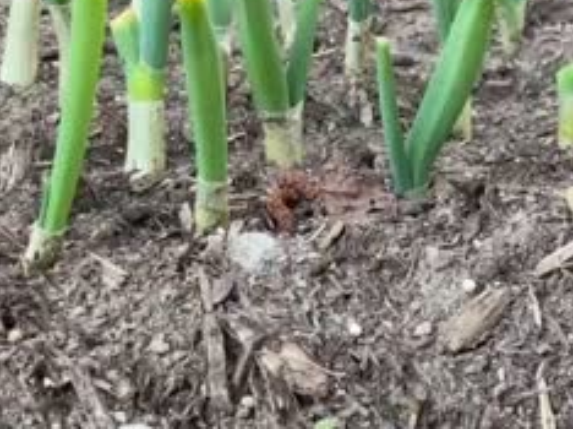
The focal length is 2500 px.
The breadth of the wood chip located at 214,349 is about 0.8 centimetres.
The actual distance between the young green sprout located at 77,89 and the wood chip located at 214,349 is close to 10.3 centimetres.
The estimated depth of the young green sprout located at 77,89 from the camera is 84.2 centimetres.
